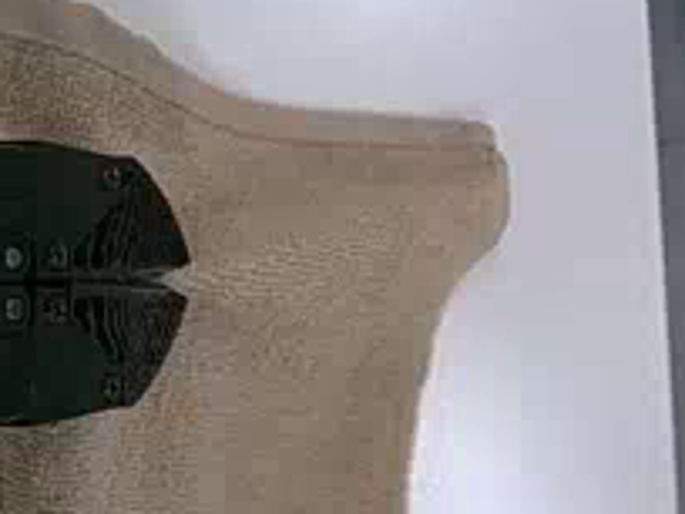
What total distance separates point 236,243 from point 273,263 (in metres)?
0.015

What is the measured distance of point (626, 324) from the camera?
1.259ft

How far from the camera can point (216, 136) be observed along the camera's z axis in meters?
0.267

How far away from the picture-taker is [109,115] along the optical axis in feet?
0.817

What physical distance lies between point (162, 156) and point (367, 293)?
9.3 centimetres

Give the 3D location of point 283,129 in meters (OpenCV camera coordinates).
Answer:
(-0.021, -0.048, 0.279)

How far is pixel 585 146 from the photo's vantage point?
362mm

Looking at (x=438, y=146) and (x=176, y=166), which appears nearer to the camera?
(x=176, y=166)

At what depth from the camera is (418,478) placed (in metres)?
0.320

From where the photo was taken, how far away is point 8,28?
0.235m

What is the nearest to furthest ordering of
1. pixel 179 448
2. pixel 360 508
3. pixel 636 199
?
1. pixel 179 448
2. pixel 360 508
3. pixel 636 199

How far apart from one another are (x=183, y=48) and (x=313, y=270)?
90 millimetres

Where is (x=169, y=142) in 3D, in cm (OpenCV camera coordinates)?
(-5.8, -3.9, 26.0)

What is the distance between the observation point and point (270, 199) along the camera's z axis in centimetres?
27.3

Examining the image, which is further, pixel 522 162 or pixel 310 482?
pixel 522 162

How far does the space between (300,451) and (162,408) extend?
0.060 m

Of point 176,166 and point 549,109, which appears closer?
point 176,166

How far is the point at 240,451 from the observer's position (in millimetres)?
273

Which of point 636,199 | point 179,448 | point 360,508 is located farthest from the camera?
point 636,199

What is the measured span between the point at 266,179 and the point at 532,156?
0.139 metres

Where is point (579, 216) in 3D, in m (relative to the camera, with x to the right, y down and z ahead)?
(0.121, -0.021, 0.362)

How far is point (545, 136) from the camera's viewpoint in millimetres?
348

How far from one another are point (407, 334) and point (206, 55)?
13.6 cm
